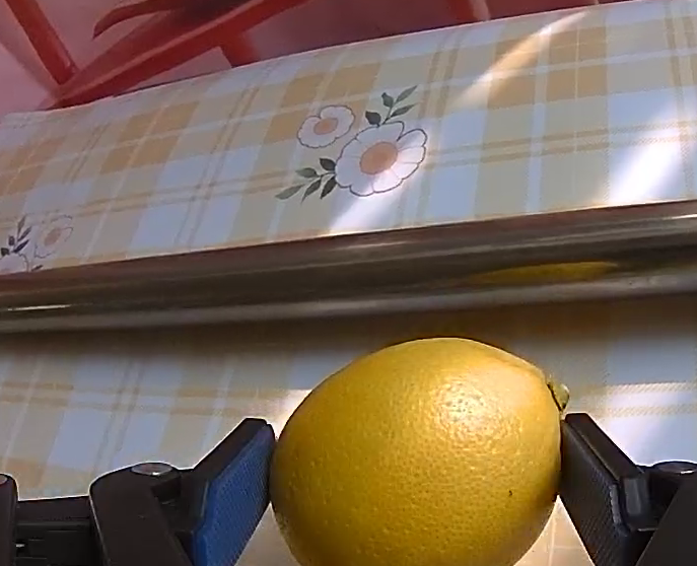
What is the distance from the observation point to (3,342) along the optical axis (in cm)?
33.7

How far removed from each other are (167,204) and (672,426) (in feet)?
0.791

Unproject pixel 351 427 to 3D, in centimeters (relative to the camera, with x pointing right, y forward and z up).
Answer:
(0.0, 11.6, -2.2)

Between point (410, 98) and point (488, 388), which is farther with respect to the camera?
point (410, 98)

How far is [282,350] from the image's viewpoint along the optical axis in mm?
263

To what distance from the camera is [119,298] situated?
283 mm

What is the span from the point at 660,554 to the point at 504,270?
0.490ft

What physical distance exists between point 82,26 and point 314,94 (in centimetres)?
25.7

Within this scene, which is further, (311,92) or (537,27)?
(311,92)

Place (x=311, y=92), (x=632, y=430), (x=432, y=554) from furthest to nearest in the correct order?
(x=311, y=92), (x=632, y=430), (x=432, y=554)

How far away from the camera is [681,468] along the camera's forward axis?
0.309 feet

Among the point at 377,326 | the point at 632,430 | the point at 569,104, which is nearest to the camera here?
the point at 632,430

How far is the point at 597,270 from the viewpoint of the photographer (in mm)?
206

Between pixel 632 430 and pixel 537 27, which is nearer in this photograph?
pixel 632 430

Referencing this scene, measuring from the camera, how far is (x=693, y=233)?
19.2 centimetres

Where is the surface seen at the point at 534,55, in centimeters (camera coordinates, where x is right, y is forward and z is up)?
(7.8, 30.4, 9.6)

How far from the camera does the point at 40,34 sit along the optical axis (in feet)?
1.628

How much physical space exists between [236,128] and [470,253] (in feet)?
0.576

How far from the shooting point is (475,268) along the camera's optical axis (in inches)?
8.69

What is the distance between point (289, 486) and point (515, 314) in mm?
131

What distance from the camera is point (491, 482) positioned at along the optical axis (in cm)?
11.1

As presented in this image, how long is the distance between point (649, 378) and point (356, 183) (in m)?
0.143

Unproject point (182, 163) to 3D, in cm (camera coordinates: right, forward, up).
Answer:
(-8.1, 35.8, 5.7)
